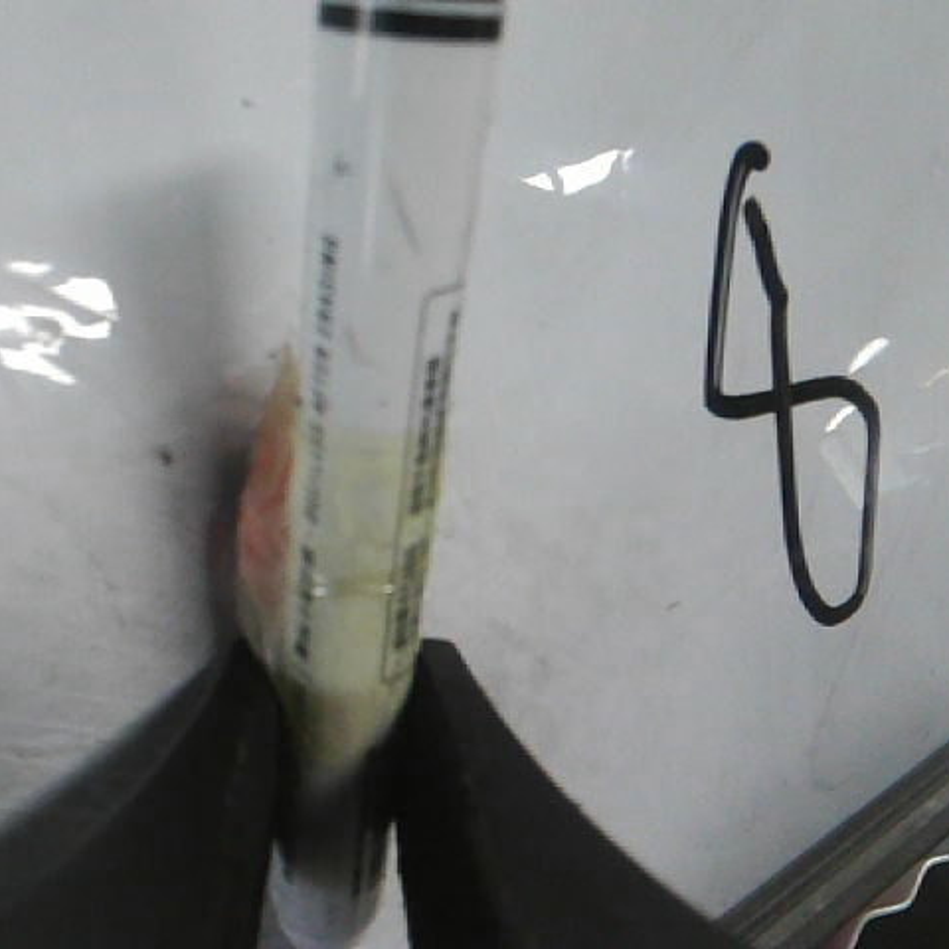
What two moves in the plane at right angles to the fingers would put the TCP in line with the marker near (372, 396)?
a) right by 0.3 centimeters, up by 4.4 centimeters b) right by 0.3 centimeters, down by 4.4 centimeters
a) right by 0.3 centimeters, up by 4.4 centimeters
